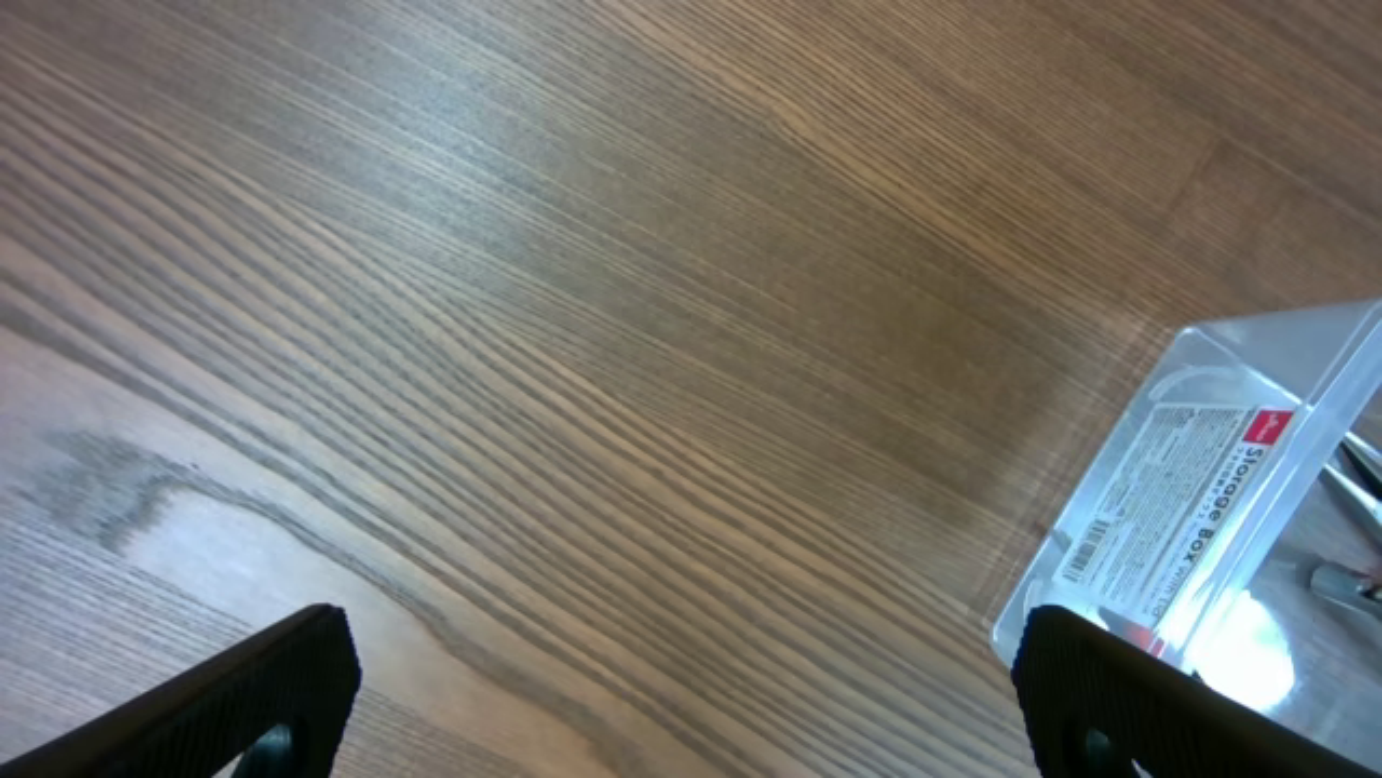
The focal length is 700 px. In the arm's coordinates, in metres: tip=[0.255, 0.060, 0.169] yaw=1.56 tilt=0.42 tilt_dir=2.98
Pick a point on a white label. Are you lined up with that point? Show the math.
White label: pixel (1197, 452)
Spot straight below the gripper: (660, 455)
Gap right in the picture ≈ 0.182 m
Gap up in the picture ≈ 0.008 m
Picture right, in the arm's axes = (cos(yaw), sin(yaw)) = (cos(1.56), sin(1.56)) = (0.011, 1.000)
Picture up, in the arm's axes = (-sin(yaw), cos(yaw)) = (-1.000, 0.011)
Move = gap right × picture right + gap up × picture up = 0.182 × (0.011, 1.000) + 0.008 × (-1.000, 0.011) = (-0.006, 0.182) m
New position = tip + move = (0.255, 0.060) + (-0.006, 0.182) = (0.249, 0.242) m
Distance to move = √((-0.006)² + 0.182²) = 0.182 m
Lined up (within 0.02 m)? 0.182 ≥ 0.02, so no
